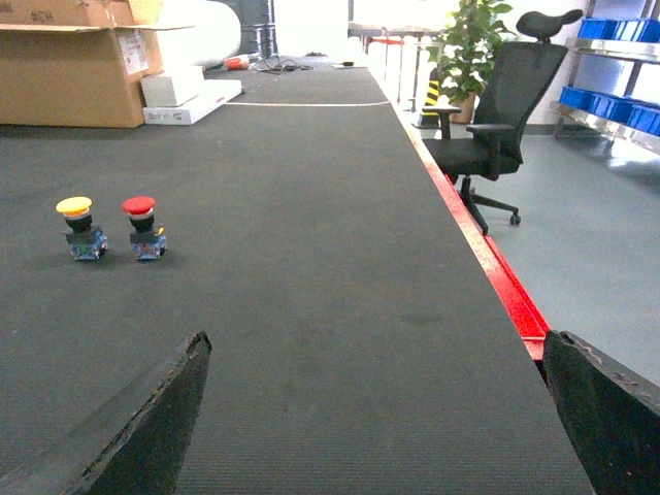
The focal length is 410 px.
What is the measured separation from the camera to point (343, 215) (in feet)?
2.229

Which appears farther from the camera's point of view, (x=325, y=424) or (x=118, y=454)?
(x=325, y=424)

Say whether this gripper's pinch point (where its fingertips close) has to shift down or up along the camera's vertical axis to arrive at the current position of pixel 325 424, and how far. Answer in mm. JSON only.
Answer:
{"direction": "down", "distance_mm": 113}

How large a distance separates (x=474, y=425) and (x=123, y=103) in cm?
115.9

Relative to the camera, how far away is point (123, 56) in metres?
1.056

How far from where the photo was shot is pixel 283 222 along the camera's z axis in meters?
0.651

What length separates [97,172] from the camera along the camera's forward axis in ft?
2.762

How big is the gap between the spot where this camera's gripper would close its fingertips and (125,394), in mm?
54

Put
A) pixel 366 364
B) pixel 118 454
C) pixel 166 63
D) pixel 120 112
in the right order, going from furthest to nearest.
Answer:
pixel 166 63 > pixel 120 112 > pixel 366 364 > pixel 118 454

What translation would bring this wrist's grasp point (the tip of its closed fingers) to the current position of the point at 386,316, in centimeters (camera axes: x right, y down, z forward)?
(4.5, 4.2, 35.0)

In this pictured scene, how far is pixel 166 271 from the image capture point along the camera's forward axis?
1.699ft

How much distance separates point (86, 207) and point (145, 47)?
0.864 meters

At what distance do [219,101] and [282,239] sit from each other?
3.175 feet

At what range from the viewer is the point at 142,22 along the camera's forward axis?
121.9cm

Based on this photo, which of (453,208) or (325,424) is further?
(453,208)

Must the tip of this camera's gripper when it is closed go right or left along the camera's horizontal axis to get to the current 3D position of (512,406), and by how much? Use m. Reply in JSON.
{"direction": "right", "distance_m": 0.140}

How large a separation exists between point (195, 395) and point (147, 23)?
1448 millimetres

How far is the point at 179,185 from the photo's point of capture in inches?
30.99

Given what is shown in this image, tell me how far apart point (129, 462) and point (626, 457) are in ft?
0.289

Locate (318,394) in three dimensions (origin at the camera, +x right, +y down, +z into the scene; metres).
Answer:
(-0.016, 0.120, 0.359)

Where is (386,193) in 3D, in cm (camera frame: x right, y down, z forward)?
(9.1, -11.8, 76.4)

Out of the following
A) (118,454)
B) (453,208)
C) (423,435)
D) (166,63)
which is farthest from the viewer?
(166,63)

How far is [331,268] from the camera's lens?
0.533 meters

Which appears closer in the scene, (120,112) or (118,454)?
(118,454)

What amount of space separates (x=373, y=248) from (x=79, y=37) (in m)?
0.968

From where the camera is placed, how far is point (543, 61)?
2.009 metres

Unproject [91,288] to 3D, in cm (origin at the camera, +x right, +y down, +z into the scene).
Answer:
(-29.0, 3.7, 48.7)
